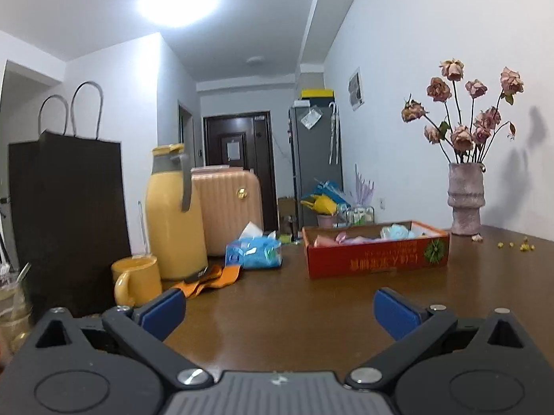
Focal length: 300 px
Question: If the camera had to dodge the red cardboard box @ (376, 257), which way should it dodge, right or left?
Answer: left

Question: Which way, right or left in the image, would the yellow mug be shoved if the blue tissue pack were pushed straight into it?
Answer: left

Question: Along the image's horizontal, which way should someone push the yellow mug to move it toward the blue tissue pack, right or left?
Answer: right

